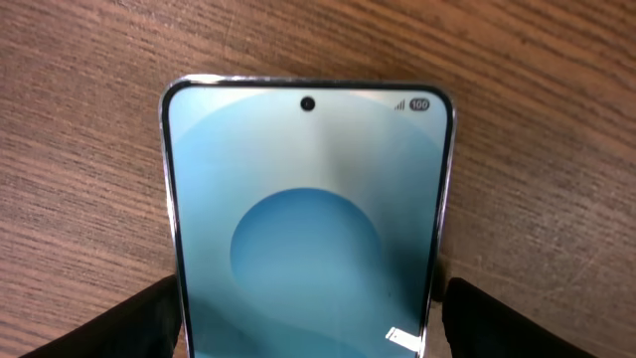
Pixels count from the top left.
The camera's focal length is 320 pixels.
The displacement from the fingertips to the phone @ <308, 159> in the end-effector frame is 1 millimetre left, 42 millimetres up and 2 millimetres forward.
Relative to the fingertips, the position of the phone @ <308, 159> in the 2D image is higher.
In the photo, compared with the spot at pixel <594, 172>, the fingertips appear lower.
